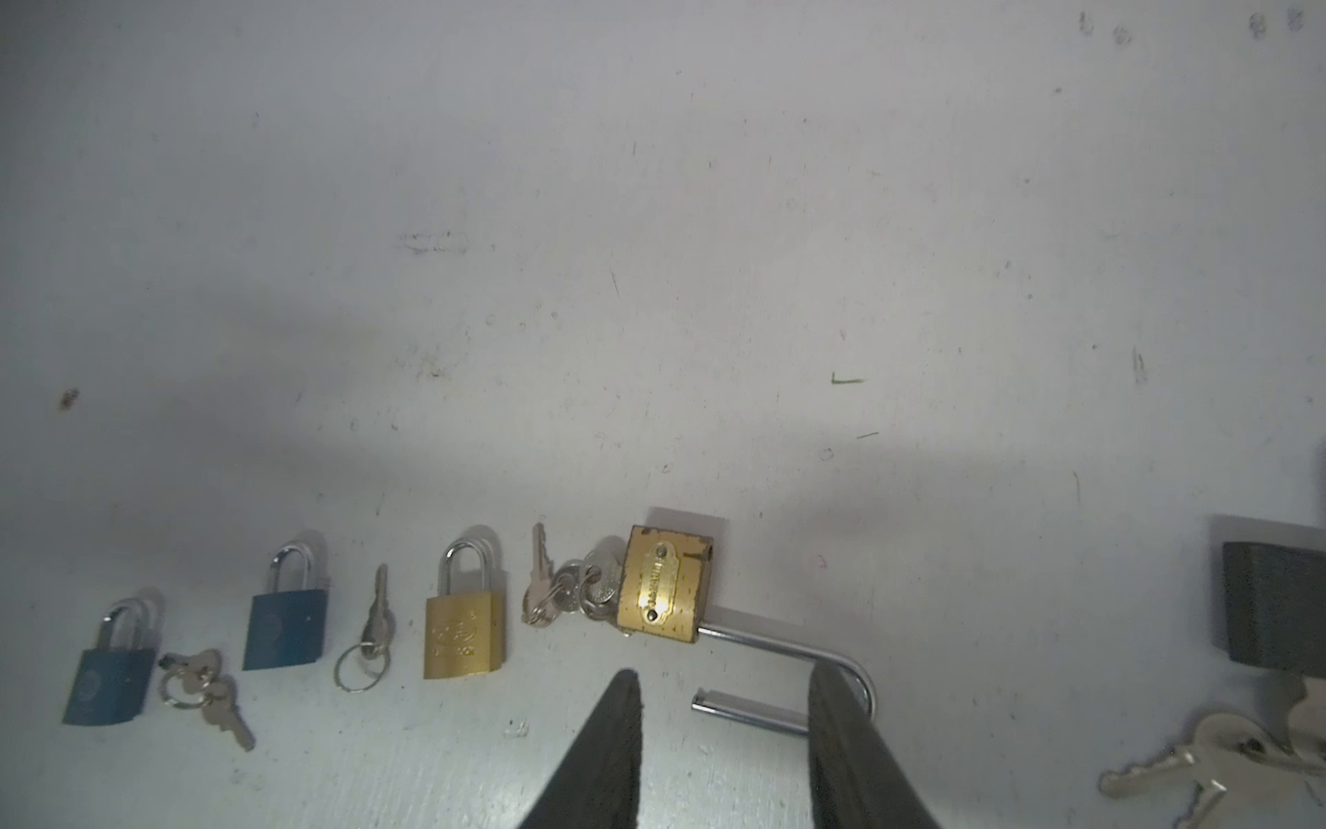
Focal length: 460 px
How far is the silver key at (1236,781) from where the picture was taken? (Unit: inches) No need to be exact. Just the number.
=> 4
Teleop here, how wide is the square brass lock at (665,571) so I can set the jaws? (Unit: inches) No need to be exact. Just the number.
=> 1
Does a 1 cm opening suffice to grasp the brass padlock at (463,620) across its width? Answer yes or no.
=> no
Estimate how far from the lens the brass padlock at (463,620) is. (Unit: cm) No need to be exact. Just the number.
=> 15
